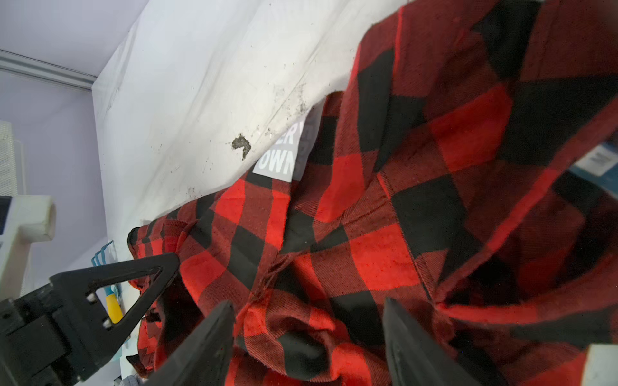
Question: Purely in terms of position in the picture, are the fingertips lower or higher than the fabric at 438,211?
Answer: Lower.

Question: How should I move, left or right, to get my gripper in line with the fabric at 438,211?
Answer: Right.

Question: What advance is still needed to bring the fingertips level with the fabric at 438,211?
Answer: 5.9 centimeters.

